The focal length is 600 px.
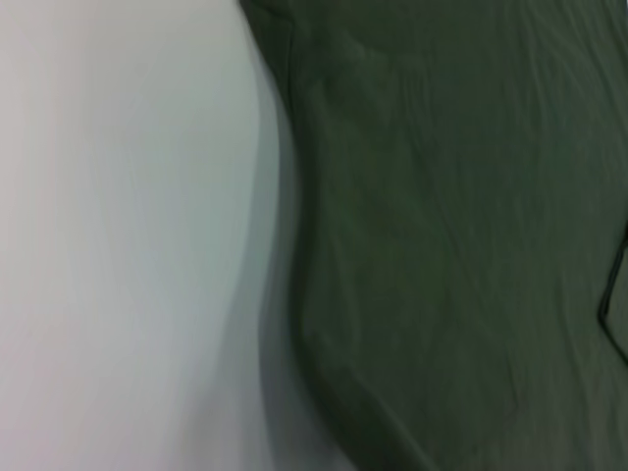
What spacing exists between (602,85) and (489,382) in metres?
0.35

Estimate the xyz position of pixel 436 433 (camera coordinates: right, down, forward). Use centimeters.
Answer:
(5.4, 8.2, 25.4)

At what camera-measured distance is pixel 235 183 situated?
0.719 feet

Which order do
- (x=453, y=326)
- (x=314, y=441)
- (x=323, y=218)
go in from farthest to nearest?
1. (x=453, y=326)
2. (x=323, y=218)
3. (x=314, y=441)

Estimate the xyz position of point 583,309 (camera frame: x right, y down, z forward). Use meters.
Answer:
(0.172, 0.044, 0.377)

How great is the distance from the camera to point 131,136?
0.642ft

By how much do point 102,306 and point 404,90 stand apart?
0.660 ft

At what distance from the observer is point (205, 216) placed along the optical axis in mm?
206

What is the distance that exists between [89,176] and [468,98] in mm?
247

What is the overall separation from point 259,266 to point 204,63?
8.0 cm

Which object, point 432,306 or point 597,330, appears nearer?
point 432,306

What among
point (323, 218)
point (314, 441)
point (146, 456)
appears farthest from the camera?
point (323, 218)

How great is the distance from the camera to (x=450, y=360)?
274 mm

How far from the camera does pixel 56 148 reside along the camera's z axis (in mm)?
178

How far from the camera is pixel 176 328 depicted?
186 mm

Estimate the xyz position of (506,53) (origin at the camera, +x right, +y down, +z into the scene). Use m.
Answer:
(0.136, -0.127, 0.412)

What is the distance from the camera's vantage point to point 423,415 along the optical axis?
252 millimetres

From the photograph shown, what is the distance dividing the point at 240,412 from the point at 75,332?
0.06 meters

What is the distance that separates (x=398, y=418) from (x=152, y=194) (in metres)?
0.13

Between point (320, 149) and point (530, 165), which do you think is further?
point (530, 165)

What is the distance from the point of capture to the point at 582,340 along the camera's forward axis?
1.197ft

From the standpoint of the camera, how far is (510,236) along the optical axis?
13.52 inches

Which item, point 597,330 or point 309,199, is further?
point 597,330
